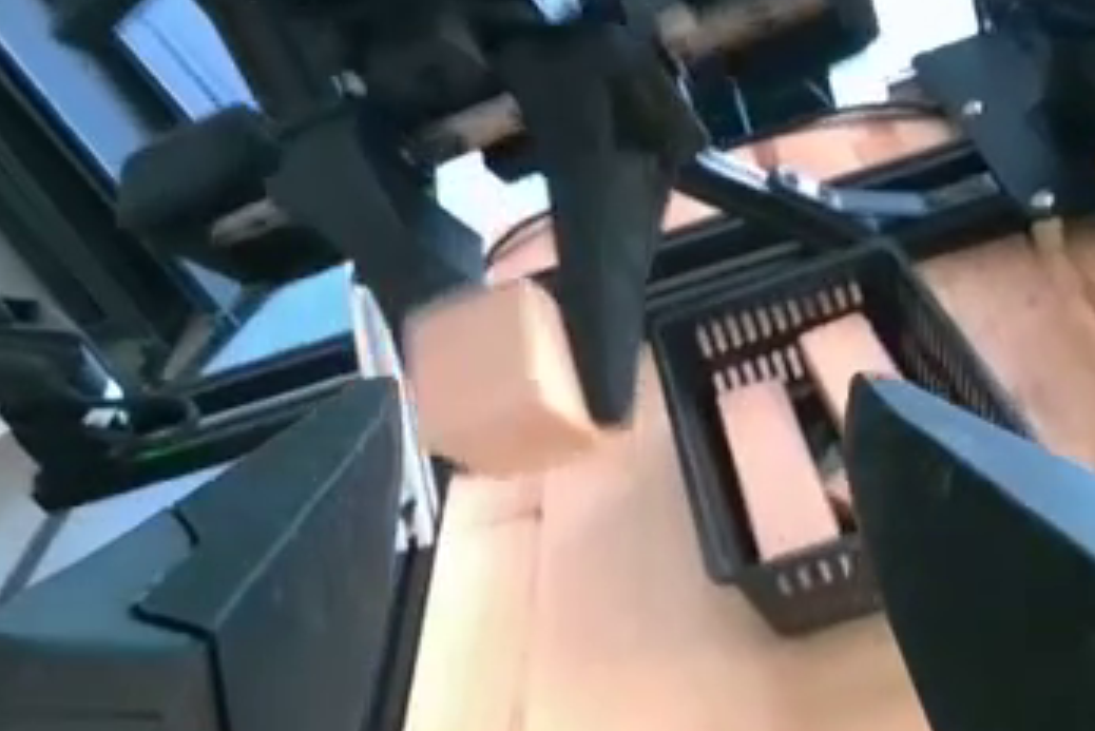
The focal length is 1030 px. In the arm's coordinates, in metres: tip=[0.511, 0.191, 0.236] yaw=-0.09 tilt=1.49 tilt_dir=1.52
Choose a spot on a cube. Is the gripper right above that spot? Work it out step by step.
Cube: at (495, 374)
Going straight down, the gripper lands: below the image
Error right in the image: about -0.036 m
Error up in the image: about 0.080 m
Image right, in the arm's axes = (cos(yaw), sin(yaw)) = (cos(-0.09), sin(-0.09)) = (0.996, -0.090)
Image up, in the arm's axes = (-sin(yaw), cos(yaw)) = (0.090, 0.996)
Move = error right * image right + error up * image up = -0.036 * (0.996, -0.090) + 0.080 * (0.090, 0.996) = (-0.029, 0.083) m
Goal = tip + move = (0.511, 0.191) + (-0.029, 0.083) = (0.482, 0.274) m
Length of the move = sqrt((-0.029)^2 + 0.083^2) = 0.088 m
Lined up (within 0.02 m)? 0.088 >= 0.02, so no
